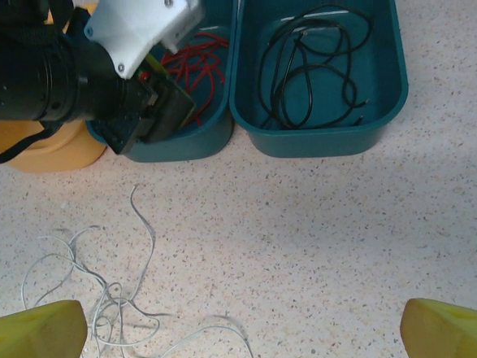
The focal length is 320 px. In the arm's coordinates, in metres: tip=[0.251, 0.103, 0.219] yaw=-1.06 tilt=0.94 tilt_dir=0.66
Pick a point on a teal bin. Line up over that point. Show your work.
Teal bin: at (378, 72)
Going straight down, the gripper lands at: (292, 342)
Error right in the picture: about 0.120 m
Error up in the picture: about 0.272 m
Picture right, in the arm's axes = (cos(yaw), sin(yaw)) = (cos(-1.06), sin(-1.06)) = (0.489, -0.872)
Picture up, in the arm's axes = (-sin(yaw), cos(yaw)) = (0.872, 0.489)
Move = error right * picture right + error up * picture up = 0.120 * (0.489, -0.872) + 0.272 * (0.872, 0.489) = (0.296, 0.028) m
Goal = tip + move = (0.251, 0.103) + (0.296, 0.028) = (0.547, 0.131) m
Distance to move = sqrt(0.296^2 + 0.028^2) = 0.297 m
Already lined up (within 0.02 m)? 0.297 >= 0.02, so no
